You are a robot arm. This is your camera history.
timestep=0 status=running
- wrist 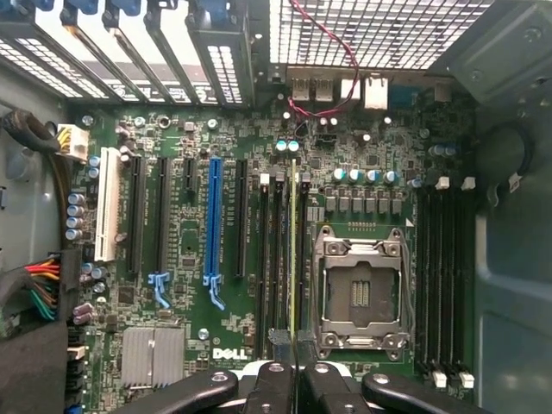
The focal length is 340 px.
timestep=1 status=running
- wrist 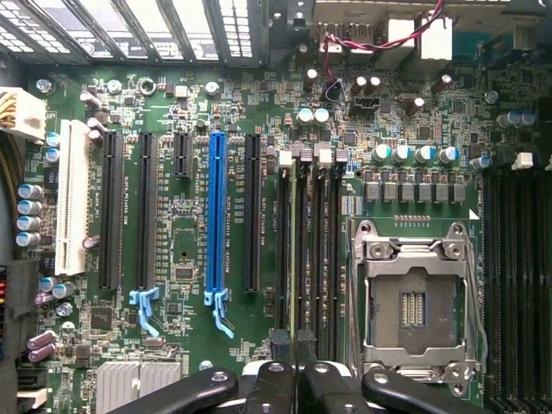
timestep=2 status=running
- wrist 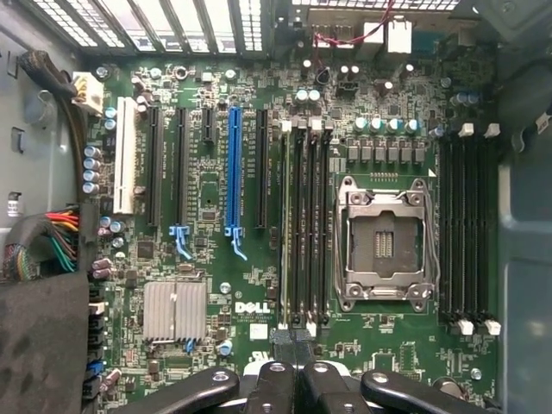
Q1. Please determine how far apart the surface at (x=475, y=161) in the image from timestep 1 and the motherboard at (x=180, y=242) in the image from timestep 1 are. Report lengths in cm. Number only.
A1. 18.3

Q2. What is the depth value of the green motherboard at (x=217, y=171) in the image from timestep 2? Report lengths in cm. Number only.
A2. 26.3

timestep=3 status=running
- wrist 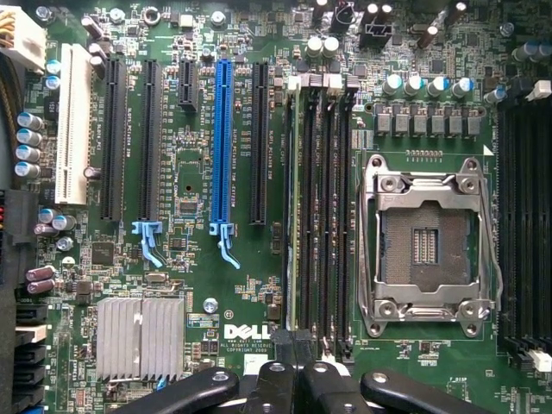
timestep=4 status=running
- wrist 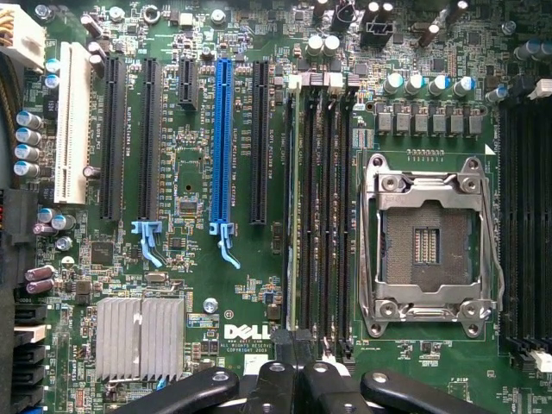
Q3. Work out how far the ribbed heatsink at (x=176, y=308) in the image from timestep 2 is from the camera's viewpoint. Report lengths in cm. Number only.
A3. 25.0

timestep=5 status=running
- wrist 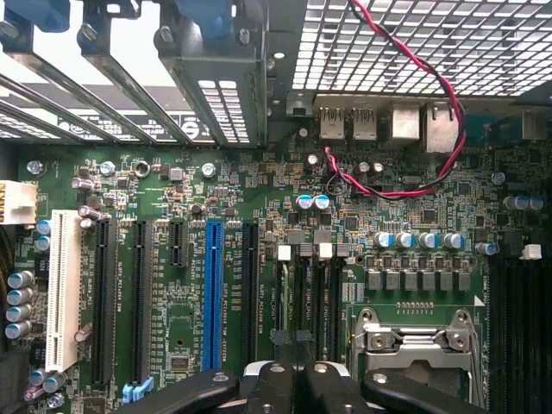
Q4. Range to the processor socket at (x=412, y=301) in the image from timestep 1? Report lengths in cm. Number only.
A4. 19.9

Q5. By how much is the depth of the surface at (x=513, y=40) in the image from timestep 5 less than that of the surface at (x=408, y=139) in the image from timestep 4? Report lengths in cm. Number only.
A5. 8.2

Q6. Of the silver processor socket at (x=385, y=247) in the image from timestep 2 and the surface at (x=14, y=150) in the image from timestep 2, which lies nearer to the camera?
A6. surface at (x=14, y=150) in the image from timestep 2

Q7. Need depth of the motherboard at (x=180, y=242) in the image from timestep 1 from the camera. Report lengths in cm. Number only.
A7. 20.0

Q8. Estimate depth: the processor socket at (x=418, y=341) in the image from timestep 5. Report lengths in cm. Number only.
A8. 19.1

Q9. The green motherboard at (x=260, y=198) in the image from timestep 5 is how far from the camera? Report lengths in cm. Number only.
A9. 19.8

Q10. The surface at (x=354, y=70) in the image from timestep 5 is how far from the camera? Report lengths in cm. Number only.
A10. 14.1

